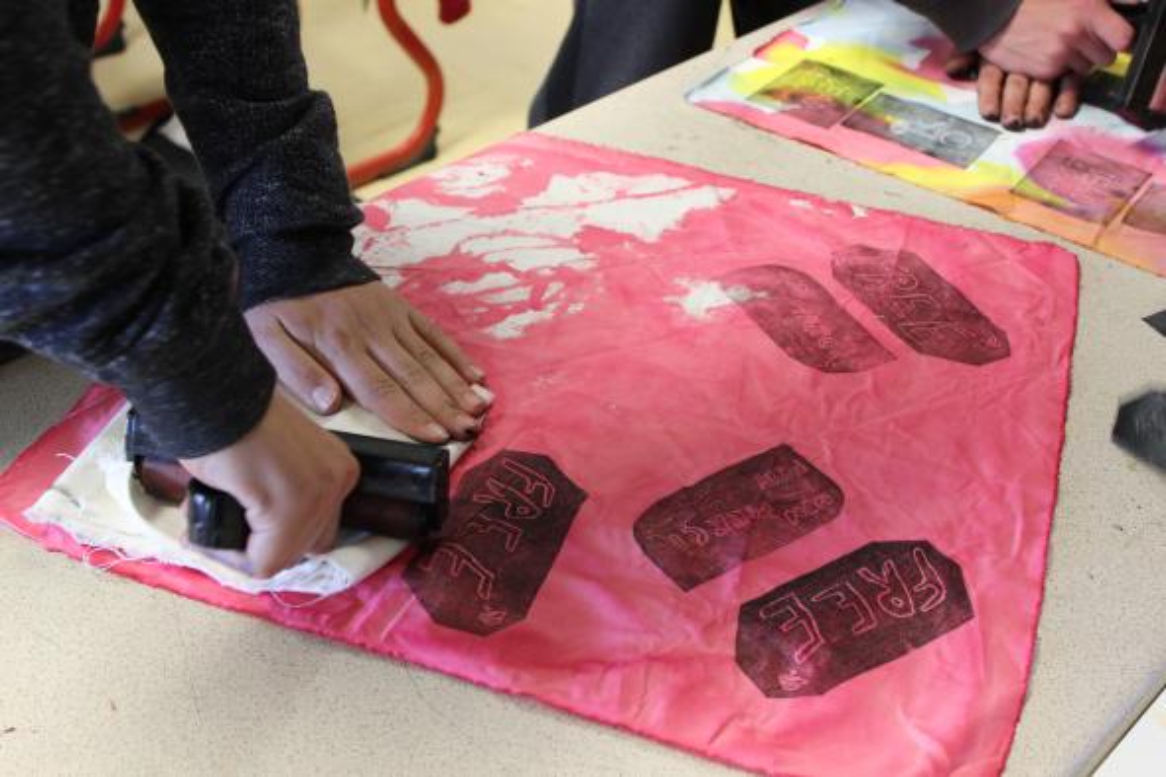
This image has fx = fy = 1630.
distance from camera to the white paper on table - 1.047 metres
